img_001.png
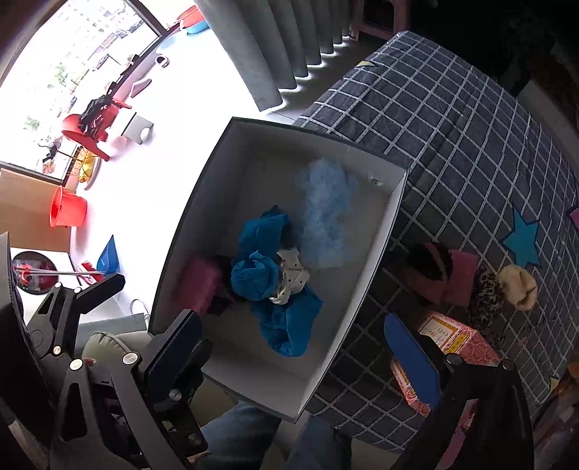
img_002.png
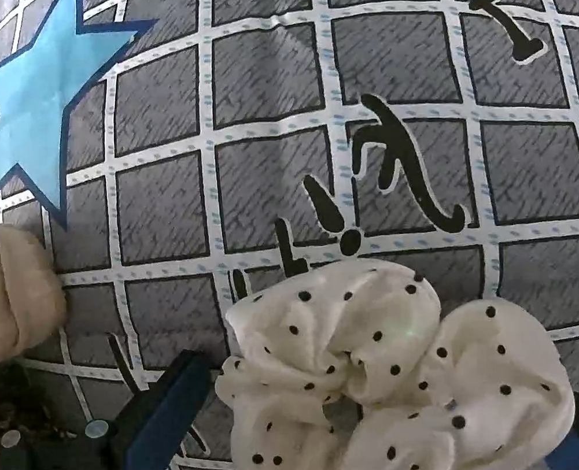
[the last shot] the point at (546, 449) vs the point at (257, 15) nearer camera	The point at (546, 449).
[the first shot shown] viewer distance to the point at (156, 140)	1.076 m.
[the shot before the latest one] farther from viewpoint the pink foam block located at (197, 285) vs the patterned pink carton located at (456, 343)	The pink foam block.
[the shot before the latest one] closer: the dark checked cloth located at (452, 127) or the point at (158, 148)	The dark checked cloth located at (452, 127).
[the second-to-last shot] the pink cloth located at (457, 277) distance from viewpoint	0.227 m.
